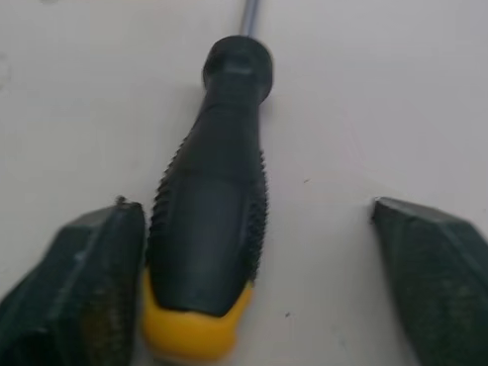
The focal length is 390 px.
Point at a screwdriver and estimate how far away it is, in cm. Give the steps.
Position in the image: (207, 219)
Opposite edges: (174, 158), (264, 174)
Size in pixels = √((264 - 174)² + (174 - 158)²) = 91 px
True size ≈ 2.1 cm
Depth = focal length × true size / size in pixels = 390 × 2.1 / 91 = 9.0 cm
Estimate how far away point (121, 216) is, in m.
0.078
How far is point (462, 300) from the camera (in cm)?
6.3
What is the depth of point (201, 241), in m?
0.080
